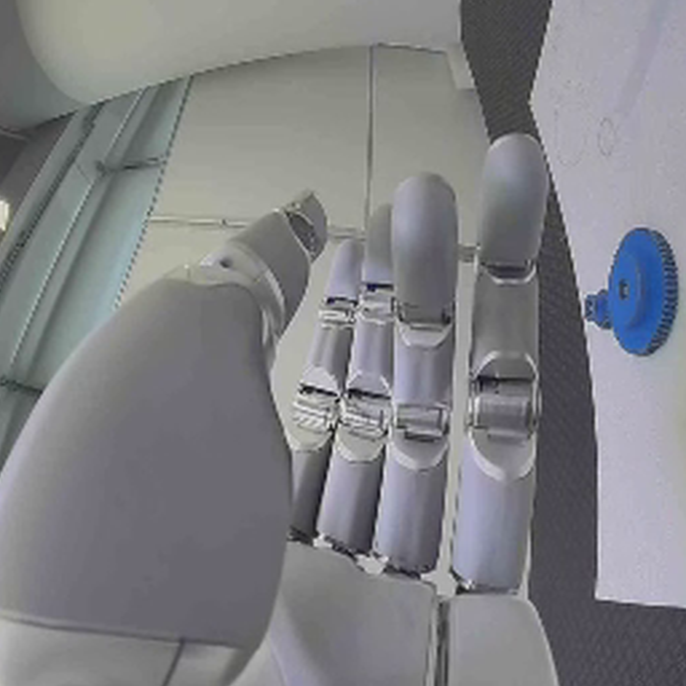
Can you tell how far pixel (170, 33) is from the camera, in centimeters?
98.8 centimeters

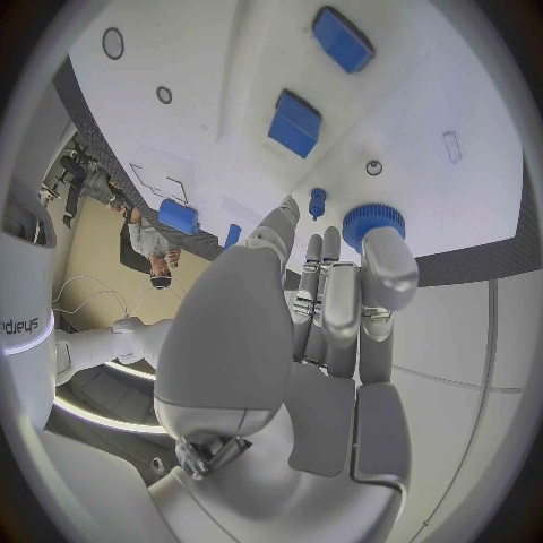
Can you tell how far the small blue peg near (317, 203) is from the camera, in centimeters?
10.8 centimeters

